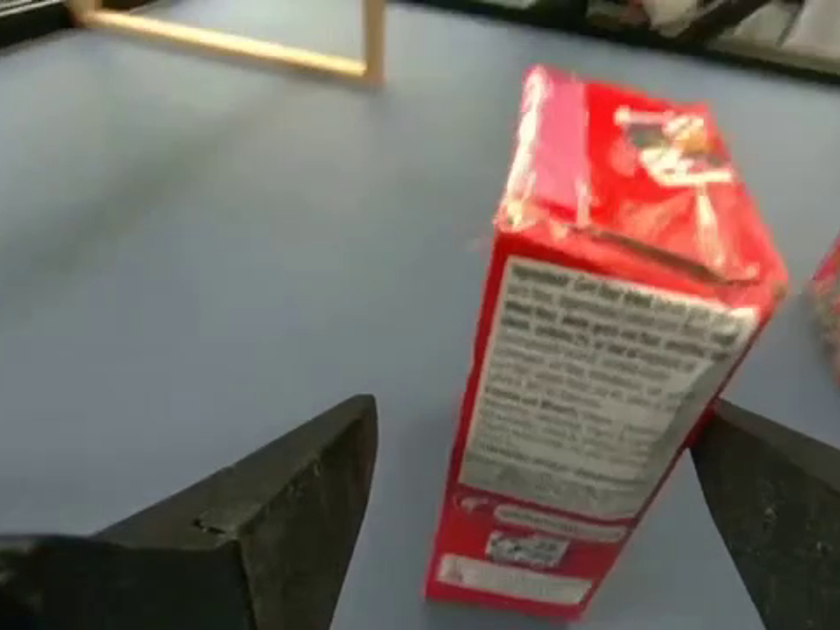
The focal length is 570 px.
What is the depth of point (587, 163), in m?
0.089
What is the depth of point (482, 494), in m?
0.114
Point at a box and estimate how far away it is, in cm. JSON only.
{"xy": [637, 277], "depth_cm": 7.7}
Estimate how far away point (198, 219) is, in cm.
27.3
